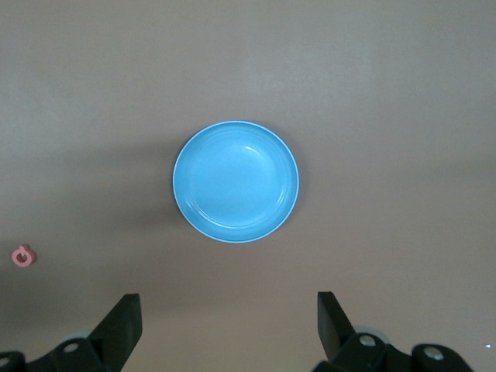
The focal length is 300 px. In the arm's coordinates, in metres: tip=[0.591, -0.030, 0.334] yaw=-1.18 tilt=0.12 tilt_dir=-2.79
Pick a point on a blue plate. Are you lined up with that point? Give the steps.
Blue plate: pixel (236, 180)
Where the gripper would land: (241, 176)
Offset right in the image: about -0.008 m
Offset up in the image: about -0.006 m
Image right, in the arm's axes = (cos(yaw), sin(yaw)) = (cos(-1.18), sin(-1.18)) = (0.381, -0.925)
Image up, in the arm's axes = (-sin(yaw), cos(yaw)) = (0.925, 0.381)
Move = offset right * image right + offset up * image up = -0.008 * (0.381, -0.925) + (-0.006) * (0.925, 0.381) = (-0.009, 0.005) m
New position = tip + move = (0.591, -0.030) + (-0.009, 0.005) = (0.582, -0.025) m
Distance to move = sqrt((-0.009)^2 + 0.005^2) = 0.010 m
Lined up (within 0.02 m)? 0.010 < 0.02, so yes
